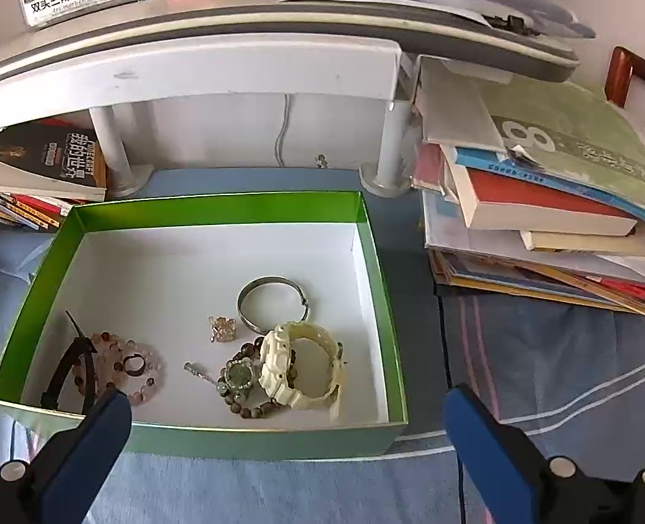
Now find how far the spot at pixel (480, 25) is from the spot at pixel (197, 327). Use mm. 293mm
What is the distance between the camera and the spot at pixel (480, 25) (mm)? 143mm
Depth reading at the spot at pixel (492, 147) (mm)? 222mm
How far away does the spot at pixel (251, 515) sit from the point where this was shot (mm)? 203mm
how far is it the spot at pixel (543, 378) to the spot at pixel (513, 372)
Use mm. 31mm
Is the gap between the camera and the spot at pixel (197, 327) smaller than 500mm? yep
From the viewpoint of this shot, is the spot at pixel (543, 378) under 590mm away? yep
